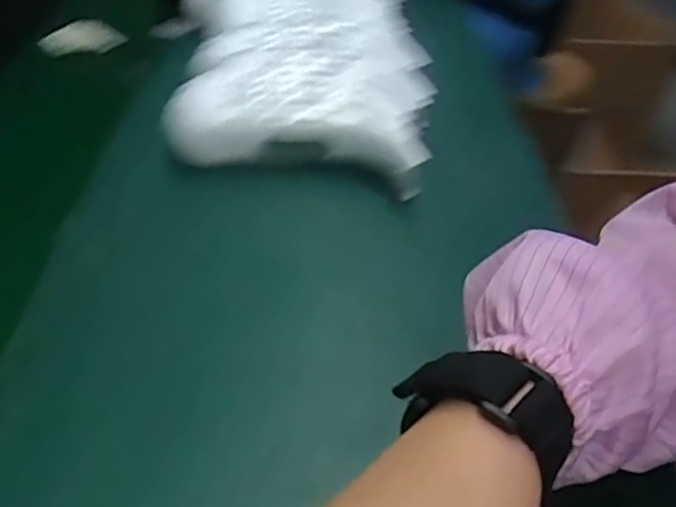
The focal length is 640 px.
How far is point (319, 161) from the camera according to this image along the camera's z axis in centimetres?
53.9

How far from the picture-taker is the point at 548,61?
4.789ft

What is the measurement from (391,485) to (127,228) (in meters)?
0.364

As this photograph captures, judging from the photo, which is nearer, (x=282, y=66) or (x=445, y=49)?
(x=282, y=66)

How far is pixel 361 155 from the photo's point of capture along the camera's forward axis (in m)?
0.537

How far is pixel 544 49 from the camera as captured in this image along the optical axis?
1432mm

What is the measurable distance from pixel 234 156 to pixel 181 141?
0.045 meters

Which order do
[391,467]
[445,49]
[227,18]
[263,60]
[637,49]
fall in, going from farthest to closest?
[637,49] > [445,49] > [227,18] > [263,60] > [391,467]

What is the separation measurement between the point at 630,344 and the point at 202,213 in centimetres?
38.1

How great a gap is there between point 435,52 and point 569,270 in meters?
0.836

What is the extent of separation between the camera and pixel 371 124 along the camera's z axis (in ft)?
1.773

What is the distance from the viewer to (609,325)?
0.752 ft

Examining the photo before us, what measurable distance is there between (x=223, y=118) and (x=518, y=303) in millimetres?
354

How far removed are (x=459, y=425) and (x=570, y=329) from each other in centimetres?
5.8

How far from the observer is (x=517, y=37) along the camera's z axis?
4.338ft

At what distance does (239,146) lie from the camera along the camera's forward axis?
1.753 ft

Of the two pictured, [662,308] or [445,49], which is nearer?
[662,308]

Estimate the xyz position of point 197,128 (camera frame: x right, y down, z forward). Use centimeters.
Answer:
(-11.7, -10.4, 53.1)

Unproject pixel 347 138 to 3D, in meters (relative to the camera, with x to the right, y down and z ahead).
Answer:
(0.008, -0.098, 0.537)

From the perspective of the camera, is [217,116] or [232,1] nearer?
[217,116]

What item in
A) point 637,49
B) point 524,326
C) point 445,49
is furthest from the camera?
point 637,49

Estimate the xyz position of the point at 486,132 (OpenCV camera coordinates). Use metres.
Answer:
(0.277, -0.226, 1.179)

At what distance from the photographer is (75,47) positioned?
681 mm
